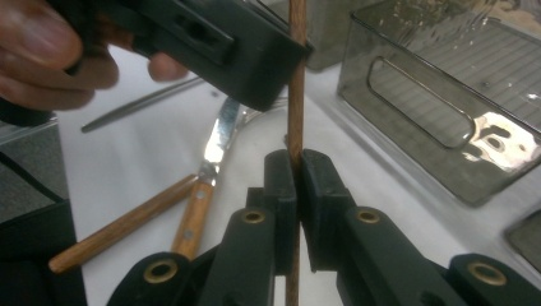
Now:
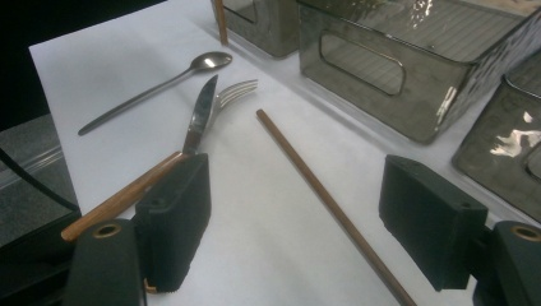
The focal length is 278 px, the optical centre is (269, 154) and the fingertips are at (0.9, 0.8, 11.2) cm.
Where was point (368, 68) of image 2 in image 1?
[422, 107]
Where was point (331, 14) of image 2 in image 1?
[391, 43]
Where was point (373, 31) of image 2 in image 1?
[441, 73]
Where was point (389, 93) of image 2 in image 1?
[446, 145]
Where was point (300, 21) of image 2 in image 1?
[349, 37]
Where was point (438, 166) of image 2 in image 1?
[487, 236]
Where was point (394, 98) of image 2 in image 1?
[451, 153]
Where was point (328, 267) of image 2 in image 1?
out of view
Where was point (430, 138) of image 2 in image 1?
[480, 200]
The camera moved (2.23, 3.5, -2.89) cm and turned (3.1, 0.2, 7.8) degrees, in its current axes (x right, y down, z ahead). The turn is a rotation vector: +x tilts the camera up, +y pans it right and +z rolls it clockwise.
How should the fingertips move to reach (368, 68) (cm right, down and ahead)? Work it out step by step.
Same point in image 1: (422, 107)
Lens distortion: small
Without the rotation = (422, 107) rotated by (-3.1, -0.2, -7.8) degrees = (413, 102)
Disparity in x = 413 − 368 = 45 px
Pixels from centre = 413 − 269 = 144 px
Depth = (focal length × move right − pixels from centre × move ahead) ÷ disparity = (278 × 2.23 − 144 × (-2.89)) ÷ 45 = (619.94 − (-416.16)) ÷ 45 = 1036.1 ÷ 45 = 23.0 cm
Right of the camera = (x − centre x) × depth ÷ focal length = (368 − 269) × 23.0 ÷ 278 = 8.2 cm
Down from the camera = (y − centre y) × depth ÷ focal length = (68 − 154) × 23.0 ÷ 278 = -7.1 cm
From the fingertips = (right, down, depth) − fingertips = (8.2, -7.1, 23.0) − (0.9, 0.8, 11.2) = (7.3, -7.9, 11.8) cm
Between the fingers? no
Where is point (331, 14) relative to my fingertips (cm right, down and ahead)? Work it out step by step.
Same point in image 1: (391, 43)
Lens distortion: small
Without the rotation = (391, 43) rotated by (-3.1, -0.2, -7.8) degrees = (372, 45)
Disparity in x = 372 − 331 = 41 px
Pixels from centre = 372 − 269 = 103 px
Depth = (focal length × move right − pixels from centre × move ahead) ÷ disparity = (278 × 2.23 − 103 × (-2.89)) ÷ 41 = (619.94 − (-297.67)) ÷ 41 = 917.61 ÷ 41 = 22.4 cm
Right of the camera = (x − centre x) × depth ÷ focal length = (331 − 269) × 22.4 ÷ 278 = 5.0 cm
Down from the camera = (y − centre y) × depth ÷ focal length = (14 − 154) × 22.4 ÷ 278 = -11.3 cm
From the fingertips = (right, down, depth) − fingertips = (5.0, -11.3, 22.4) − (0.9, 0.8, 11.2) = (4.1, -12.1, 11.2) cm
Between the fingers? no
